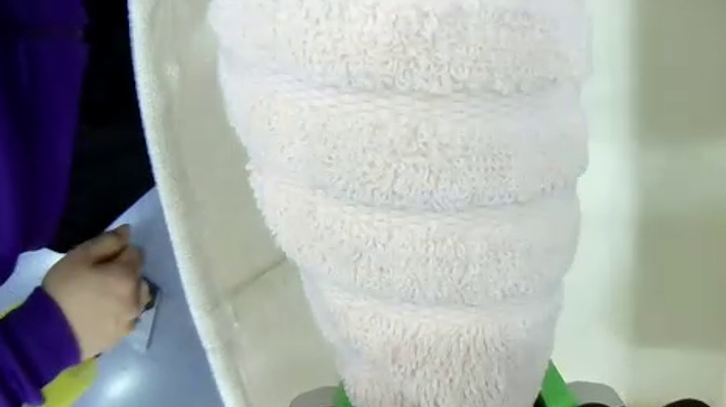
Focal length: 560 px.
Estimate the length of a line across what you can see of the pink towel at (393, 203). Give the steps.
Actual span ≈ 5.9 cm
Edges: (257, 201), (578, 206)
Span in pixels = √((578 - 257)² + (206 - 201)²) = 321 px
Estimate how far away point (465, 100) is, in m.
0.082
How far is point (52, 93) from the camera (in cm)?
35.2
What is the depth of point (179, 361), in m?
1.671
